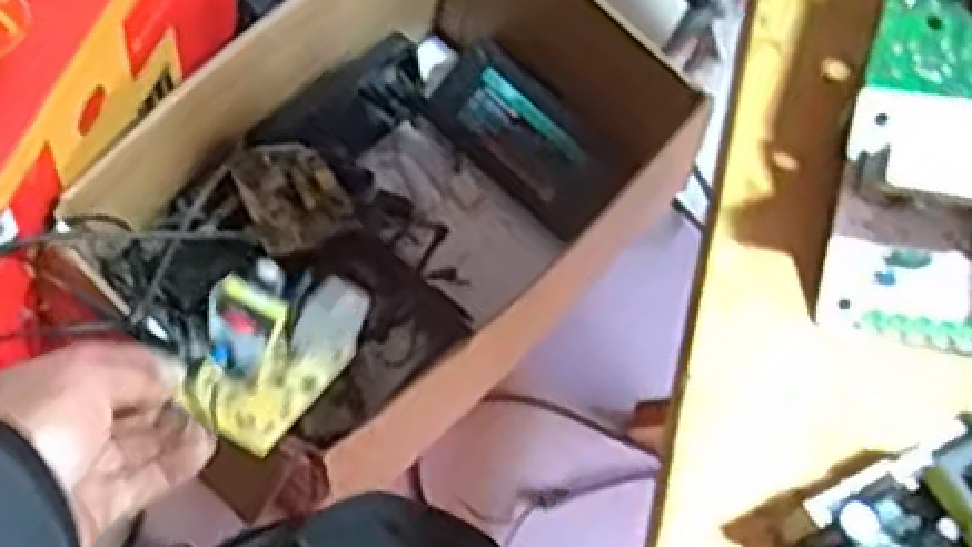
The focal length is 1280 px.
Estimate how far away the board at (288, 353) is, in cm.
61.6
